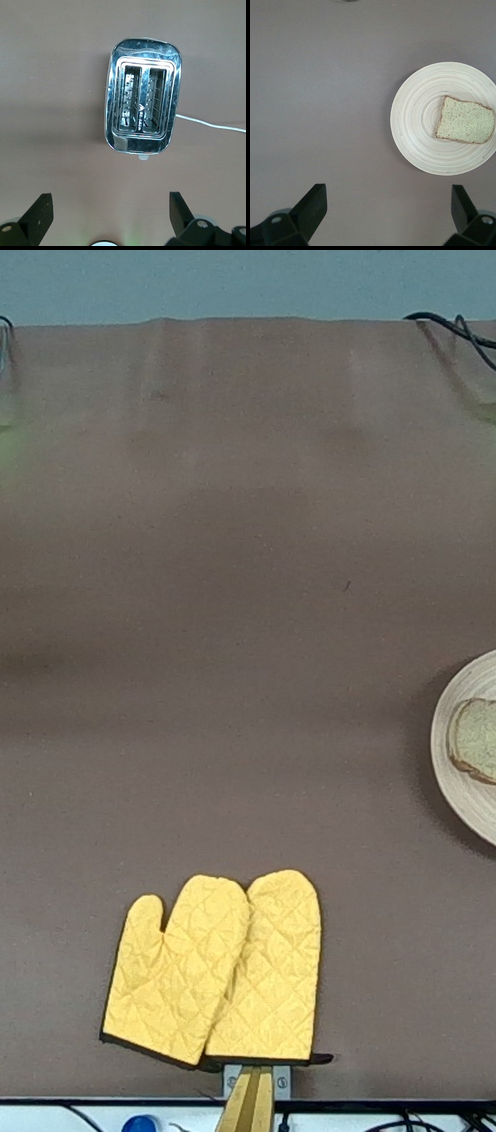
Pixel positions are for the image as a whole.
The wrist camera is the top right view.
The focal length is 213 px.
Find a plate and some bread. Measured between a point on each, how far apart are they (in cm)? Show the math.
Plate: at (417, 125), depth ~ 58.7 cm
Bread: at (466, 127), depth ~ 56.2 cm
Difference across the image ~ 12.9 cm
Depth difference = 58.7 - 56.2 = 2.5 cm
Total distance = sqrt(difference across the image**2 + depth difference**2) = sqrt(12.9**2 + 2.5**2) = 13.1 cm
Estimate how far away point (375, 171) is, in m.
0.619
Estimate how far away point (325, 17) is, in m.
0.578
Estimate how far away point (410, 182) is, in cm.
62.0
